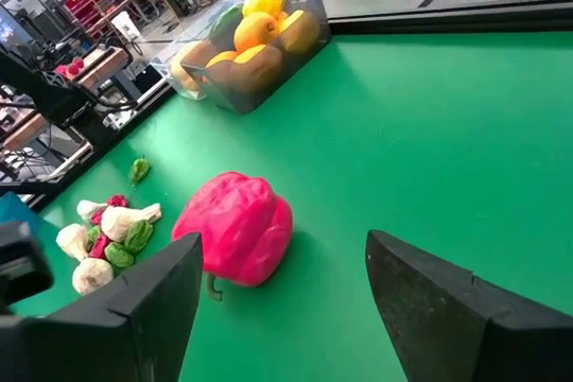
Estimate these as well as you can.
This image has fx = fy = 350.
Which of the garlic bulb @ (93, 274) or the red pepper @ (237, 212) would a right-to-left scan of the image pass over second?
the garlic bulb
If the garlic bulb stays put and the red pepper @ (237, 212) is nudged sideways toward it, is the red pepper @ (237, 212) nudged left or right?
left
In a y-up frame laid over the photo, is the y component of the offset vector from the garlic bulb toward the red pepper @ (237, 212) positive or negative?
positive
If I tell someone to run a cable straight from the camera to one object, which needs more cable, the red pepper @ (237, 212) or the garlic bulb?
the garlic bulb
